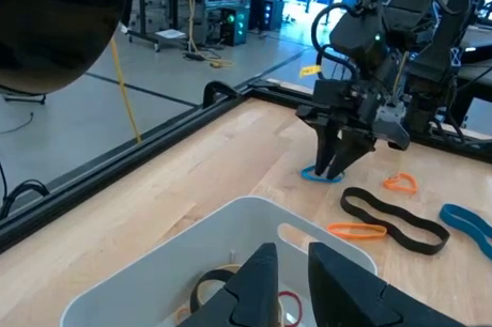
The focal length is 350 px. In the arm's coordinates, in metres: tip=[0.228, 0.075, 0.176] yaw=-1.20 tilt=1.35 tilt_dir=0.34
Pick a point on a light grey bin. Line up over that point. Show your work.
Light grey bin: pixel (133, 301)
Spot straight below the gripper: below the picture
Gap right in the picture ≈ -0.083 m
Gap up in the picture ≈ 0.086 m
Picture right, in the arm's axes = (cos(yaw), sin(yaw)) = (cos(-1.20), sin(-1.20)) = (0.362, -0.932)
Picture up, in the arm's axes = (-sin(yaw), cos(yaw)) = (0.932, 0.362)
Move = gap right × picture right + gap up × picture up = -0.083 × (0.362, -0.932) + 0.086 × (0.932, 0.362) = (0.050, 0.108) m
Target = tip + move = (0.228, 0.075) + (0.050, 0.108) = (0.278, 0.183) m
Distance to move = √(0.050² + 0.108²) = 0.119 m
Lined up before the move (within 0.02 m)? 0.119 ≥ 0.02, so no
